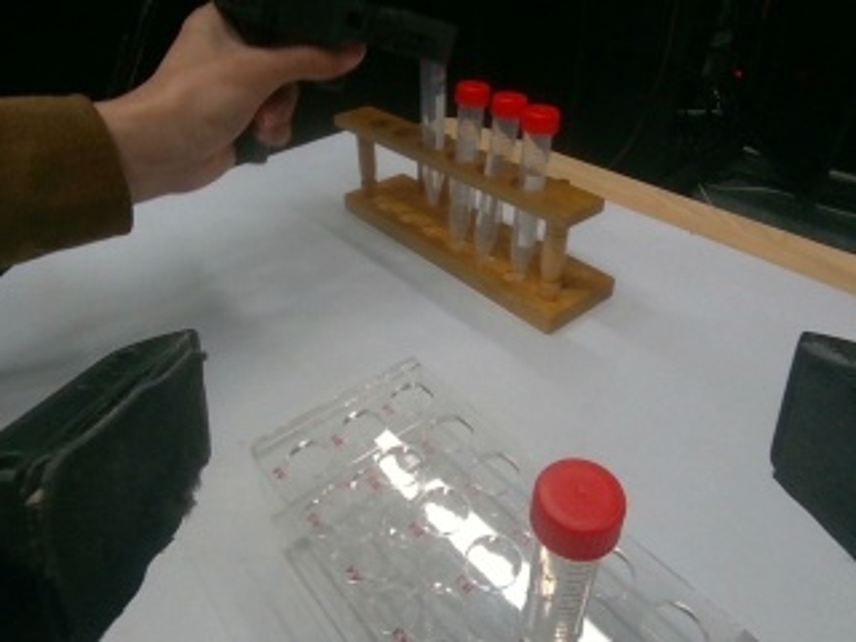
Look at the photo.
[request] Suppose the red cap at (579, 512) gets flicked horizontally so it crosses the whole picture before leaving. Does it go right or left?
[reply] left
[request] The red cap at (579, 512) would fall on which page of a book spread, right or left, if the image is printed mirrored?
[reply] left
